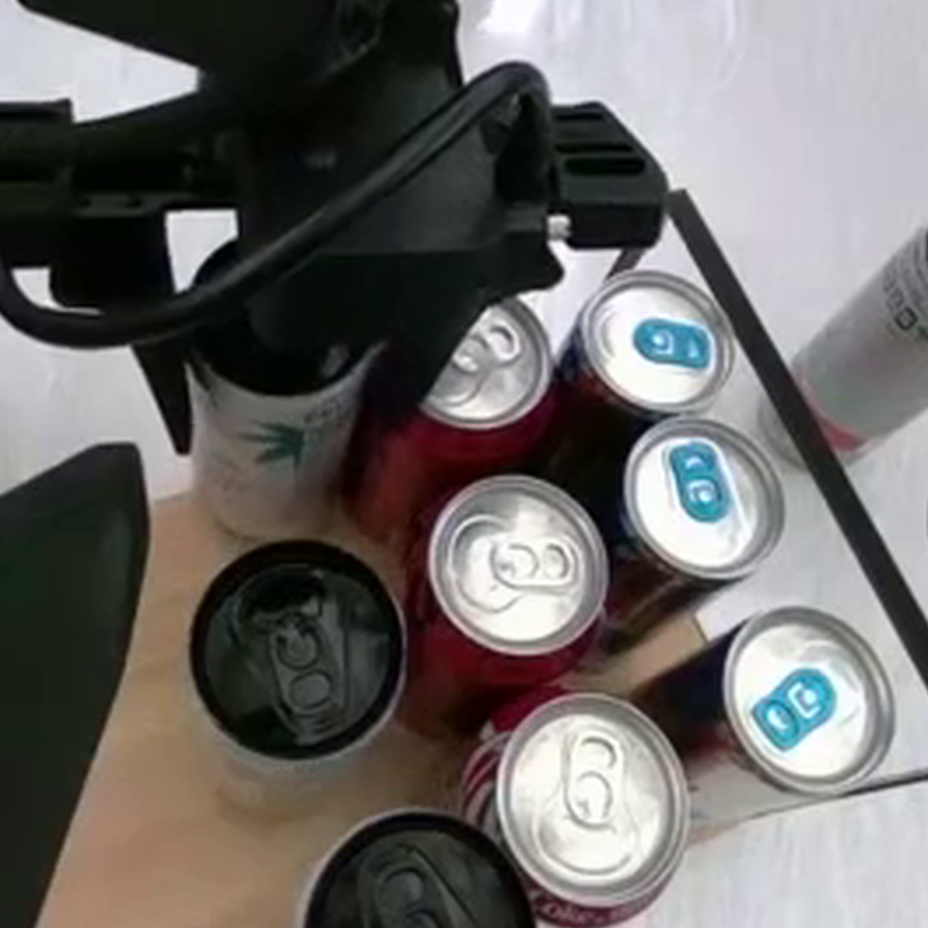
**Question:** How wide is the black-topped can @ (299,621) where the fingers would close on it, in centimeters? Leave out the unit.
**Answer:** 5.3

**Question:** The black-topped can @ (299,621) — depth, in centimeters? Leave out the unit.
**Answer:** 29.0

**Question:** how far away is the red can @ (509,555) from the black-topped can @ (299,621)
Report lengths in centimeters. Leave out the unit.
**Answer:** 7.5

